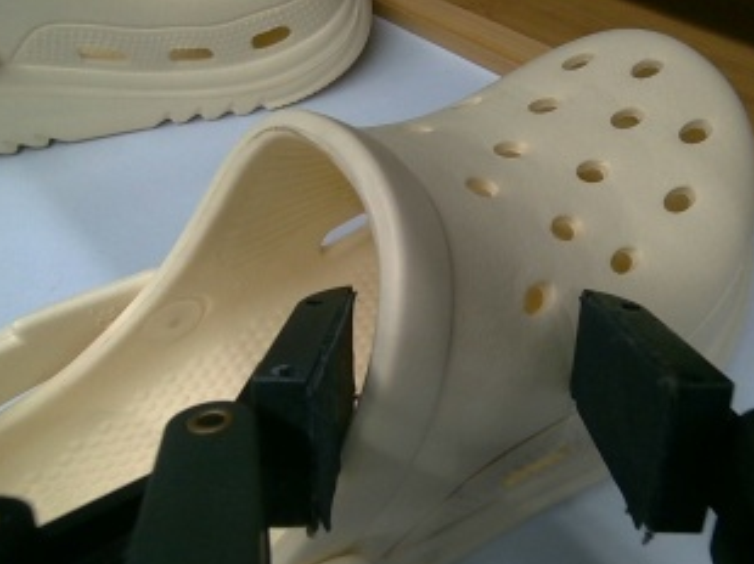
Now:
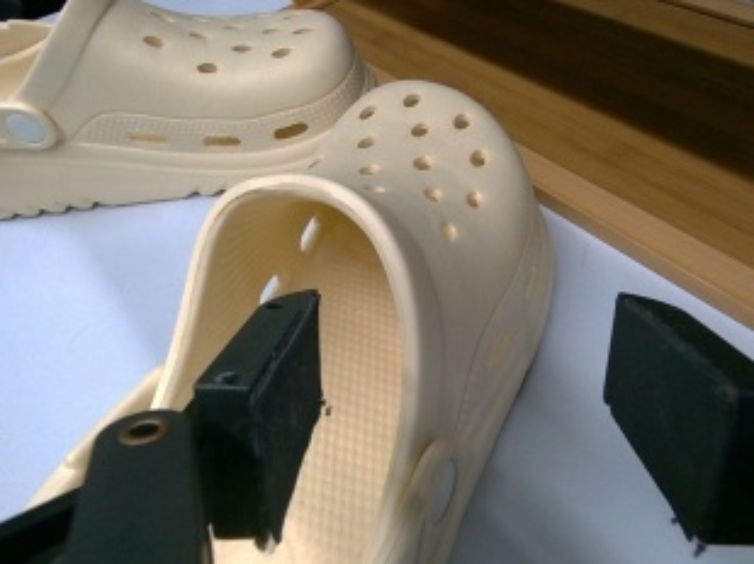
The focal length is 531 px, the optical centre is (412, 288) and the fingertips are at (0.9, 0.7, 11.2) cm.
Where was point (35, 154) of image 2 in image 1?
out of view
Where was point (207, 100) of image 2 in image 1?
[169, 2]
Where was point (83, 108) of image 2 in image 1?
[18, 19]
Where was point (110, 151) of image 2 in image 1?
[59, 74]
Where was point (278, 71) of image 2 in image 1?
out of view
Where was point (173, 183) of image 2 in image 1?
[140, 110]
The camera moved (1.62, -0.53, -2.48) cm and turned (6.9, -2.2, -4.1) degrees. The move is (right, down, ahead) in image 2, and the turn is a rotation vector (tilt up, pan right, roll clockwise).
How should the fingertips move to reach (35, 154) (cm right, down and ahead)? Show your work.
Same point in image 1: out of view, so can't triangulate
Estimated depth: about 26.8 cm
Right of the camera: about -19.3 cm
Down from the camera: about -6.9 cm
From the fingertips = (right, down, depth) - fingertips = (-19.3, -6.9, 26.8) - (0.9, 0.7, 11.2) = (-20.2, -7.6, 15.6) cm
Between the fingers? no
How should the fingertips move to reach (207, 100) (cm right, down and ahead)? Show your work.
Same point in image 1: (169, 2)
Lens distortion: small, but the parallax is too slight for a reliable depth
Estimated depth: about 25.3 cm
Right of the camera = (x - centre x) * depth / focal length = (207 - 412) * 25.3 / 531 = -9.8 cm
Down from the camera = (y - centre y) * depth / focal length = (100 - 288) * 25.3 / 531 = -9.0 cm
From the fingertips = (right, down, depth) - fingertips = (-9.8, -9.0, 25.3) - (0.9, 0.7, 11.2) = (-10.7, -9.7, 14.1) cm
Between the fingers? no
